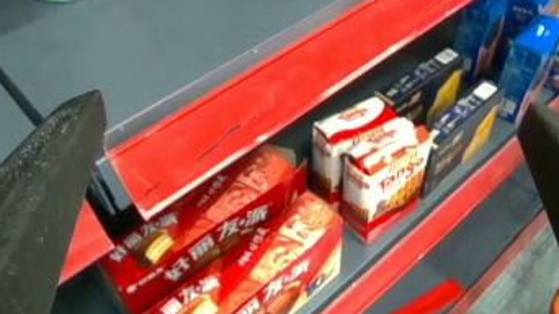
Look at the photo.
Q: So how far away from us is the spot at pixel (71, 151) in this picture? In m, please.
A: The spot at pixel (71, 151) has a depth from the camera of 0.105 m.
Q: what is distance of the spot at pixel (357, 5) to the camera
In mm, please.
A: The camera sees the spot at pixel (357, 5) at a depth of 339 mm.
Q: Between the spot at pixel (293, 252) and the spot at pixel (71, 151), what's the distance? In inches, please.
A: The straight-line distance between the spot at pixel (293, 252) and the spot at pixel (71, 151) is 18.1 in.
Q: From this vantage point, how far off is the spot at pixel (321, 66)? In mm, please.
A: The depth of the spot at pixel (321, 66) is 333 mm.
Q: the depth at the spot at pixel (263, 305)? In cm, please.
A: From the lens, the spot at pixel (263, 305) is about 55.2 cm away.
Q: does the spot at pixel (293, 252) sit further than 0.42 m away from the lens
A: Yes.
